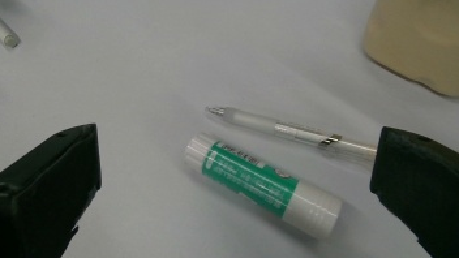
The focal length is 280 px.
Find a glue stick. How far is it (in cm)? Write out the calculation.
Position in the image: (304, 206)
Edges: (186, 147), (335, 222)
Size in pixels = √((335 − 186)² + (222 − 147)²) = 167 px
Real size ≈ 9.6 cm
Depth = focal length × real size / size in pixels = 280 × 9.6 / 167 = 16.1 cm
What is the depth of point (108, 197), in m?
0.204
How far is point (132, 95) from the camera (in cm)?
23.9
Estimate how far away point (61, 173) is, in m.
0.070
